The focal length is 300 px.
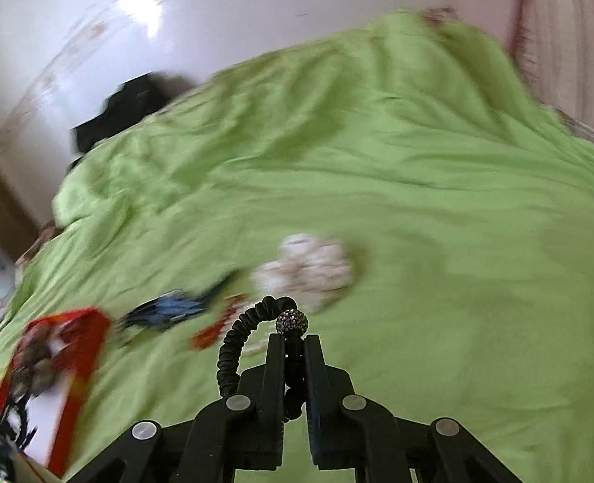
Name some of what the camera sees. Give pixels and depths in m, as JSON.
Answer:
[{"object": "sparkly bead", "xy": [291, 321], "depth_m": 0.114}, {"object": "green cloth", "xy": [442, 219], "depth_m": 0.295}]

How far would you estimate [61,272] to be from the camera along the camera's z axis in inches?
21.22

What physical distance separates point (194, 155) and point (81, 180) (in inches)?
14.56

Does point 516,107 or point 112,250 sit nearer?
point 516,107

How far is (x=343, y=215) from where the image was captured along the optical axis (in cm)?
36.4

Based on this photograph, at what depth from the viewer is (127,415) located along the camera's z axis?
9.56 inches

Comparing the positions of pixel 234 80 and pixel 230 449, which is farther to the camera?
pixel 234 80

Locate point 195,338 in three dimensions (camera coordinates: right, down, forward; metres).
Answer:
(-0.109, 0.103, 0.301)

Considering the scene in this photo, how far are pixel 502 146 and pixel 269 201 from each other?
1.091 feet

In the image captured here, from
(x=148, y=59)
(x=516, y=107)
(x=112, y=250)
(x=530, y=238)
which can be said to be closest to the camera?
(x=530, y=238)

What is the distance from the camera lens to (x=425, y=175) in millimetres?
341

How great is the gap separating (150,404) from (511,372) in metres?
0.327

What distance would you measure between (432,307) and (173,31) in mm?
864

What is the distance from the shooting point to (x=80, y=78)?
688 mm

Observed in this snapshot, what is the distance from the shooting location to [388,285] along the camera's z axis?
0.264 meters

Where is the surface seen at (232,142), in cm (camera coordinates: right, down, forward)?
(-11.1, -17.4, 49.8)

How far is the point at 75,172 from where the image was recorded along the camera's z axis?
0.621 m

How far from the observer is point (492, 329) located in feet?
0.628
